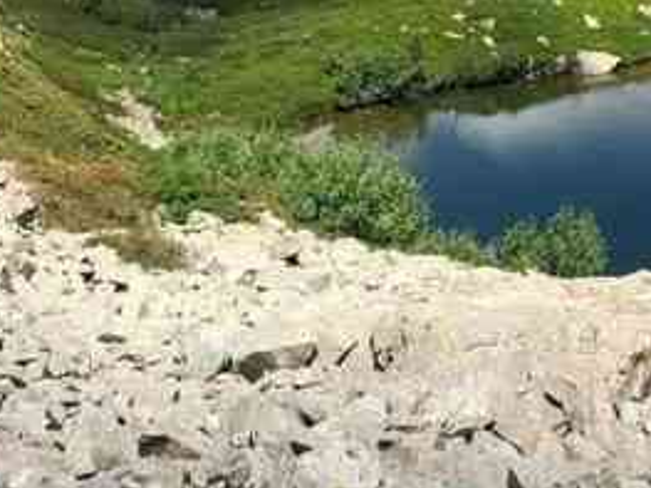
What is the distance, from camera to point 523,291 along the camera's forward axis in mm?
19281

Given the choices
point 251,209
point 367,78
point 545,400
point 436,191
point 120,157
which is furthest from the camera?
point 367,78

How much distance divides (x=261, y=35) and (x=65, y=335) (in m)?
50.2

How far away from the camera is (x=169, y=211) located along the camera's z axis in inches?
1016

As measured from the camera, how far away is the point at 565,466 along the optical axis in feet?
44.6

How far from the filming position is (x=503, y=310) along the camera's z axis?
1714cm

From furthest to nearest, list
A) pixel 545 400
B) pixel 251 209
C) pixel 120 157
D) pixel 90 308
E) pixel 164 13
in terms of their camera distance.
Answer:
pixel 164 13
pixel 120 157
pixel 251 209
pixel 90 308
pixel 545 400

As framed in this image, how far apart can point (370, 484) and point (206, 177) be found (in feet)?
51.2

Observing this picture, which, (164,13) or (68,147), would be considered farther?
(164,13)

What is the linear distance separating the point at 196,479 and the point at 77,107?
2551cm

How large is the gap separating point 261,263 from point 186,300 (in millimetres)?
3193

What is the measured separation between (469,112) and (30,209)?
35.3m

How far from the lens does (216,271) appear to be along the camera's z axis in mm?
21993

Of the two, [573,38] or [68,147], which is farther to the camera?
[573,38]

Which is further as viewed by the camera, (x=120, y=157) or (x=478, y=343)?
(x=120, y=157)

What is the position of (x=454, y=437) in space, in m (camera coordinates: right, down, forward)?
(1.52, 2.26, 13.93)

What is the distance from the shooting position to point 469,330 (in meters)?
16.8

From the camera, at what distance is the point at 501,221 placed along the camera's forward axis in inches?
1581

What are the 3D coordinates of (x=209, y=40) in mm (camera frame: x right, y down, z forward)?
(-6689, -11723, 67821)

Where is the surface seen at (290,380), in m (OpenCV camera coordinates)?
(-0.45, 1.82, 16.11)

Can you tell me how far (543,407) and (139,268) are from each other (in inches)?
362

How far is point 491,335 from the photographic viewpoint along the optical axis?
16597 mm

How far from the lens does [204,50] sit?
65.6m
